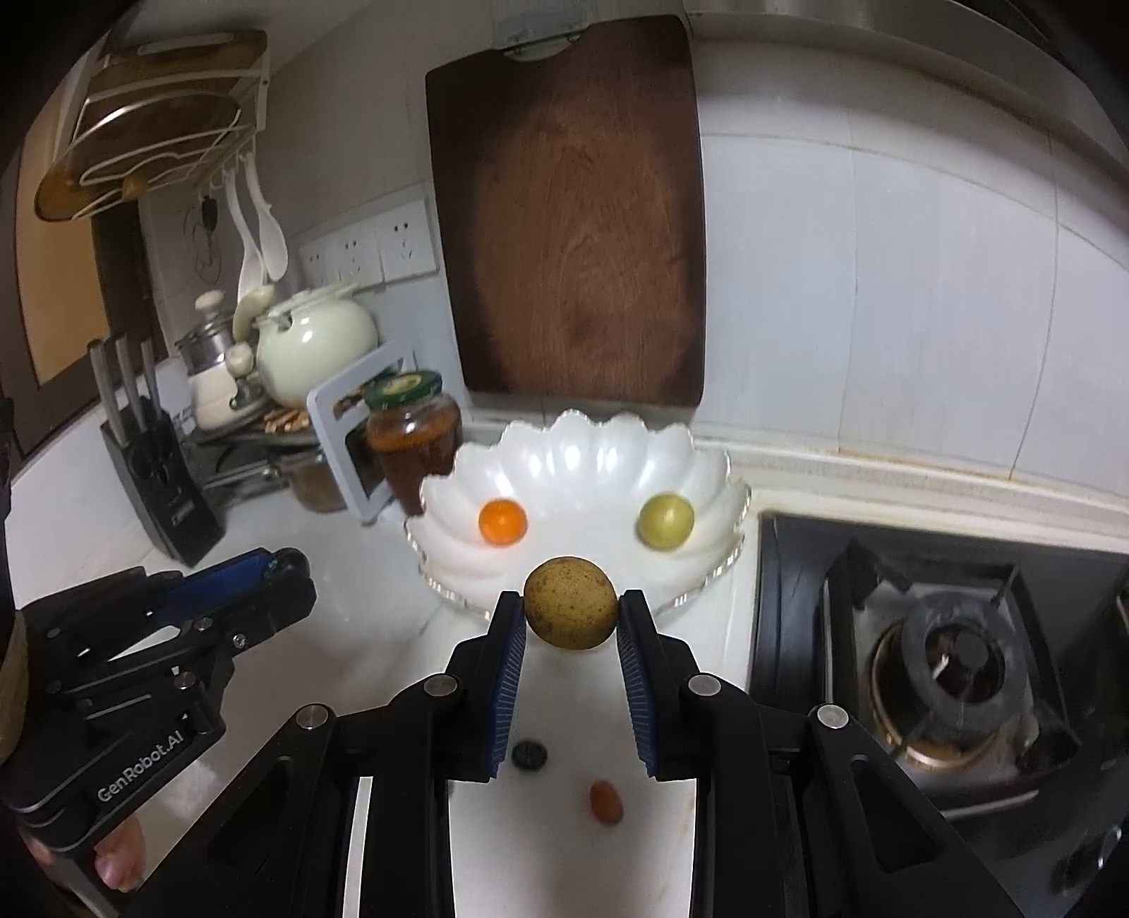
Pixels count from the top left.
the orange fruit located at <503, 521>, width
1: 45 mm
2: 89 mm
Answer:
1
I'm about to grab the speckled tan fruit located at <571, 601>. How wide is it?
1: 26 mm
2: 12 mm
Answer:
1
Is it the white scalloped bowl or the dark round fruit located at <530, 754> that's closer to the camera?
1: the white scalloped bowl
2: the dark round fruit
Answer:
2
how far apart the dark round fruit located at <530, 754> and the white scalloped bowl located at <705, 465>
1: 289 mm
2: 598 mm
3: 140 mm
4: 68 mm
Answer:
1
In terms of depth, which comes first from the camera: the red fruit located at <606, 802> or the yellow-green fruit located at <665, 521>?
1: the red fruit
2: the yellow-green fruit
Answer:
1
